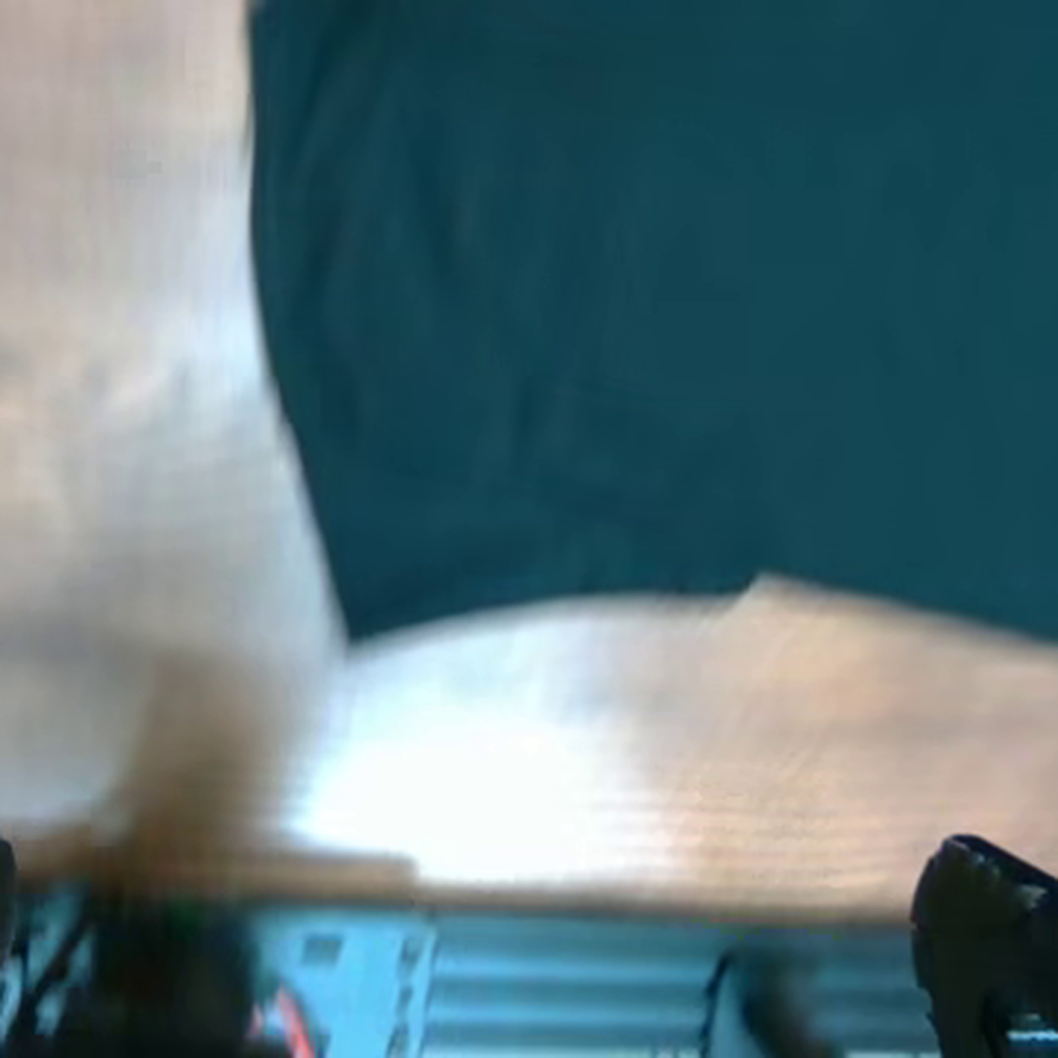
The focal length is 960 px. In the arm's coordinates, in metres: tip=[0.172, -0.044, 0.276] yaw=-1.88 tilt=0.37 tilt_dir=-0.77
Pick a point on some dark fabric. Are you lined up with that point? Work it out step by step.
Dark fabric: at (868, 295)
Going straight down, the gripper lands at: (341, 527)
Error right in the picture: about 0.220 m
Error up in the picture: about 0.097 m
Picture right, in the arm's axes = (cos(yaw), sin(yaw)) = (cos(-1.88), sin(-1.88)) = (-0.304, -0.953)
Picture up, in the arm's axes = (-sin(yaw), cos(yaw)) = (0.953, -0.304)
Move = error right * picture right + error up * picture up = 0.220 * (-0.304, -0.953) + 0.097 * (0.953, -0.304) = (0.026, -0.239) m
New position = tip + move = (0.172, -0.044) + (0.026, -0.239) = (0.198, -0.283) m
Length of the move = sqrt(0.026^2 + (-0.239)^2) = 0.240 m
Lined up (within 0.02 m)? 0.240 >= 0.02, so no
